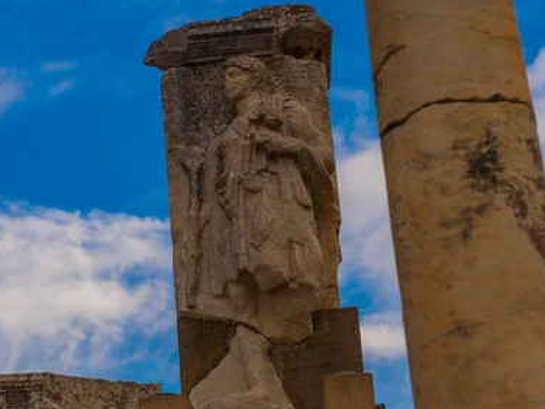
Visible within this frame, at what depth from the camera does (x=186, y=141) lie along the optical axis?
1009 cm

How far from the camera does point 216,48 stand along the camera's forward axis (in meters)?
10.3

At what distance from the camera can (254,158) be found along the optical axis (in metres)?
9.47

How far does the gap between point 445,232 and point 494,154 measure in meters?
0.49

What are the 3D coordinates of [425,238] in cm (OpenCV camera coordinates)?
(77, 17, 584)

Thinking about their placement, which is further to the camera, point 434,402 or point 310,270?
point 310,270

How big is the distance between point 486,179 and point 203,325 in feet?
13.8

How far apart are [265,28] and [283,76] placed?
0.50 m

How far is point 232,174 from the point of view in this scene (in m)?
9.41

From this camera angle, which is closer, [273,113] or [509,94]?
[509,94]

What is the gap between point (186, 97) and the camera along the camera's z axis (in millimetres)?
10223

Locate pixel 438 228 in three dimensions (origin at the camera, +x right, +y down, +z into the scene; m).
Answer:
(0.83, 0.12, 5.81)

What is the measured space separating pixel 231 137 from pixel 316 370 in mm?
2047

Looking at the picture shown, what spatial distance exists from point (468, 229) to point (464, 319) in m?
0.45

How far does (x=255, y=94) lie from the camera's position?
989 cm

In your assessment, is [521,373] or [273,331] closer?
[521,373]

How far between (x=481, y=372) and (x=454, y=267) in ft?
1.74

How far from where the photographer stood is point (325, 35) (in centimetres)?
1056

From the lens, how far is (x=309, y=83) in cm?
1020

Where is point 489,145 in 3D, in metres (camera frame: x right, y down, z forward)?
(1.11, -0.30, 5.89)

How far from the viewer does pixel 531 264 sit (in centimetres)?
571
